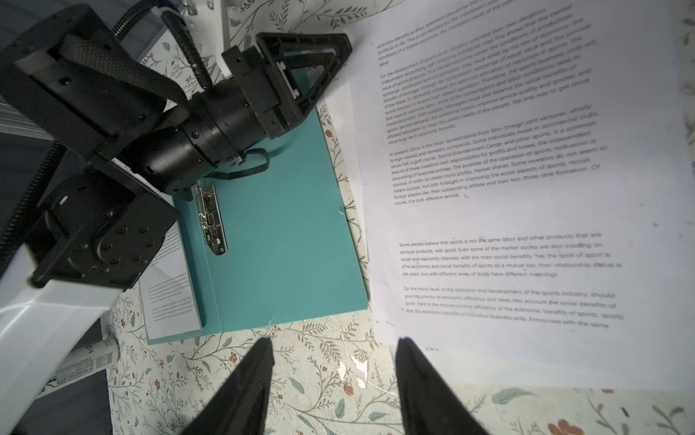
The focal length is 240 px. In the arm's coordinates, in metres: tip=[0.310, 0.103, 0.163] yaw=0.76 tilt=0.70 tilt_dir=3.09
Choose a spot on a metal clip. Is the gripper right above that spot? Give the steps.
Metal clip: pixel (206, 197)
Spot straight below the gripper: (415, 273)
Error right in the image ≈ -0.308 m
Error up in the image ≈ 0.078 m
Image right, in the arm's axes = (cos(yaw), sin(yaw)) = (cos(0.76), sin(0.76)) = (0.725, 0.689)
Image up, in the arm's axes = (-sin(yaw), cos(yaw)) = (-0.689, 0.725)
Move = error right × image right + error up × image up = -0.308 × (0.725, 0.689) + 0.078 × (-0.689, 0.725) = (-0.277, -0.156) m
New position = tip + move = (0.310, 0.103) + (-0.277, -0.156) = (0.033, -0.053) m
Distance to move = √((-0.277)² + (-0.156)²) = 0.318 m
Lined up (within 0.02 m)? 0.318 ≥ 0.02, so no
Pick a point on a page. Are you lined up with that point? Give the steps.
Page: pixel (529, 183)
Spot straight below the gripper: (415, 273)
Error right in the image ≈ 0.086 m
Error up in the image ≈ 0.072 m
Image right, in the arm's axes = (cos(yaw), sin(yaw)) = (cos(0.76), sin(0.76)) = (0.725, 0.689)
Image up, in the arm's axes = (-sin(yaw), cos(yaw)) = (-0.689, 0.725)
Move = error right × image right + error up × image up = 0.086 × (0.725, 0.689) + 0.072 × (-0.689, 0.725) = (0.013, 0.111) m
New position = tip + move = (0.310, 0.103) + (0.013, 0.111) = (0.323, 0.214) m
Distance to move = √(0.013² + 0.111²) = 0.112 m
Lined up (within 0.02 m)? 0.112 ≥ 0.02, so no
